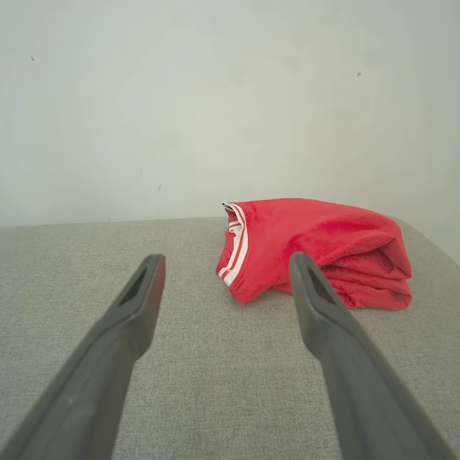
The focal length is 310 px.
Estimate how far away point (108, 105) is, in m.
0.55
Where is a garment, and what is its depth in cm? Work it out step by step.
Pixel: (347, 235)
Edges: (223, 249), (407, 256)
Apparent size = √((407 − 223)² + (256 − 249)²) = 184 px
True size ≈ 19.2 cm
Depth = focal length × true size / apparent size = 310 × 19.2 / 184 = 32.3 cm
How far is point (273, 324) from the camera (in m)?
0.28
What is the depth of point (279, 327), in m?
0.28
